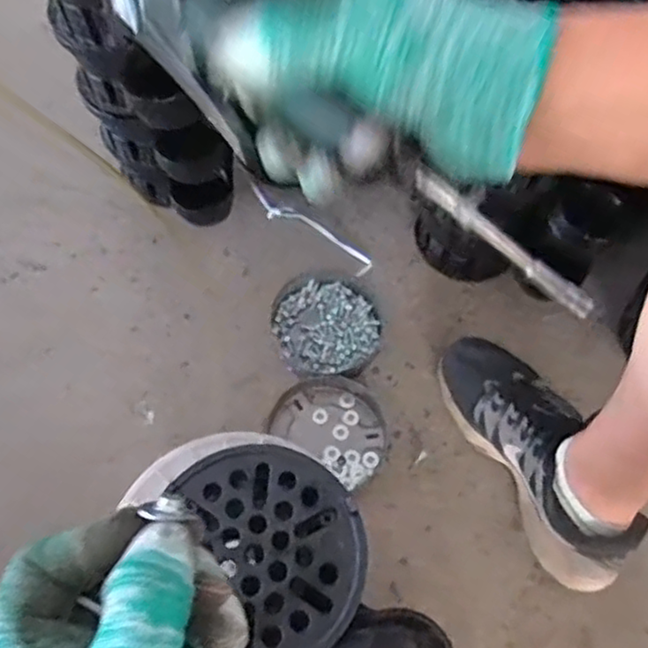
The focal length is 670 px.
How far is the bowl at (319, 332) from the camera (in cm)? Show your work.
Endpoints: (270, 326), (382, 326)
True size ≈ 13.7 cm
Size in the image = 382 − 270 = 112 px
Distance = focal length × true size / size in the image = 670 × 13.7 / 112 = 82.0 cm
